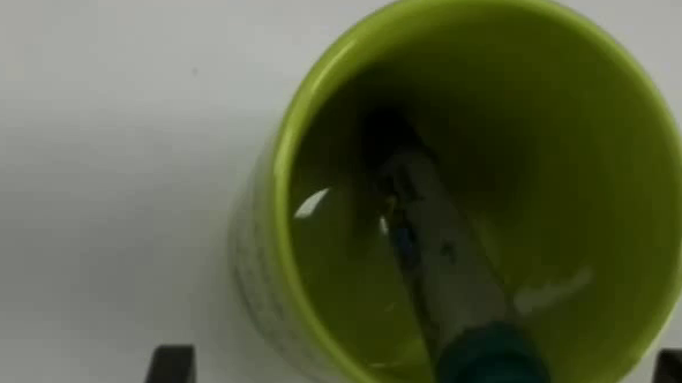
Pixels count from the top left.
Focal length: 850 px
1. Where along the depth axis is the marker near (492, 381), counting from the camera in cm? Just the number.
14.8
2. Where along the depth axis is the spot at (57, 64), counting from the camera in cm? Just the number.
24.5
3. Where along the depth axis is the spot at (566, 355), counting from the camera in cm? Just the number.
18.5
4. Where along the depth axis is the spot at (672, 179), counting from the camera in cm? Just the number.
17.6
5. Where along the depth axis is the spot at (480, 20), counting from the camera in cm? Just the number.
17.8
